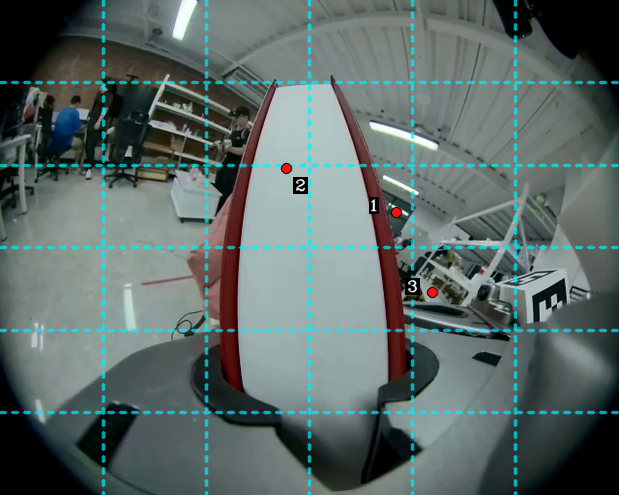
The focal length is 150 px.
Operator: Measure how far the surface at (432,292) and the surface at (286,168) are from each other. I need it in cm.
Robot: 264.3cm
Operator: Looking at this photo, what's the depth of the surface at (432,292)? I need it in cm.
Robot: 180.8cm
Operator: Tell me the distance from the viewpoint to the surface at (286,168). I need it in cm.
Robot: 6.2cm
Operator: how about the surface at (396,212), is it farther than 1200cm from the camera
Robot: no
